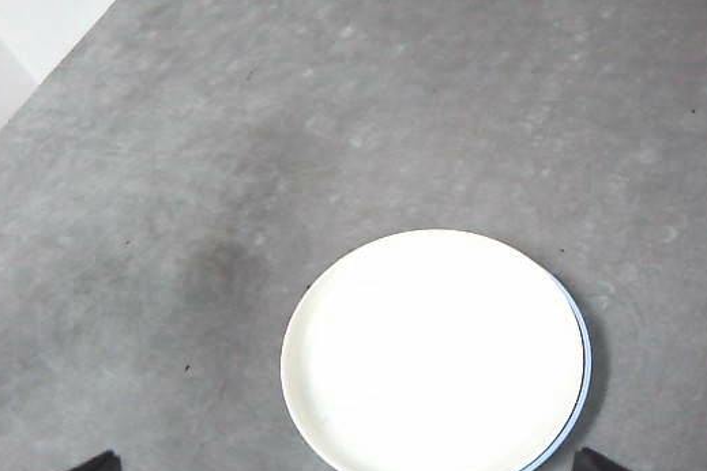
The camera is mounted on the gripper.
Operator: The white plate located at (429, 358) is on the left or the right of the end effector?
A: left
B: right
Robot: B: right
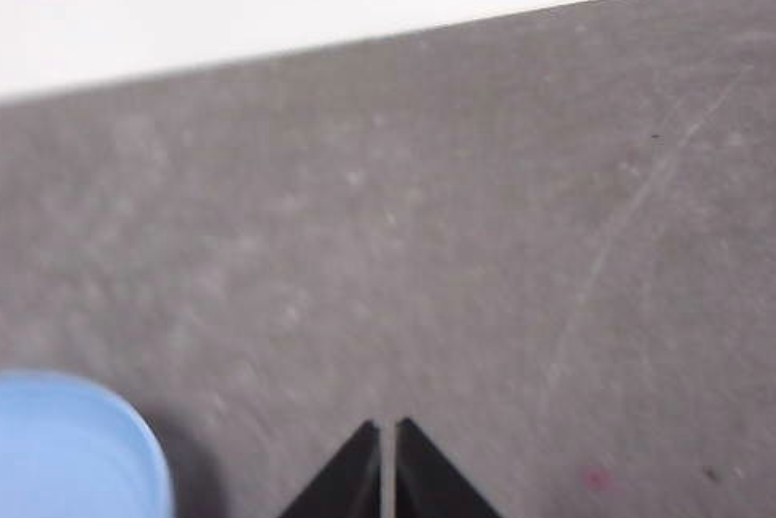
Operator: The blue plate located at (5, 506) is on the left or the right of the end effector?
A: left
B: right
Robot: A: left
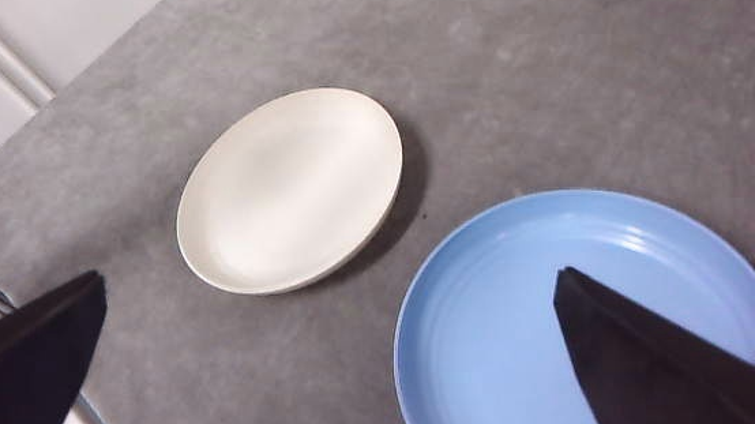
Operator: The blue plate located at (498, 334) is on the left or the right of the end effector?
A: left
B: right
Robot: B: right
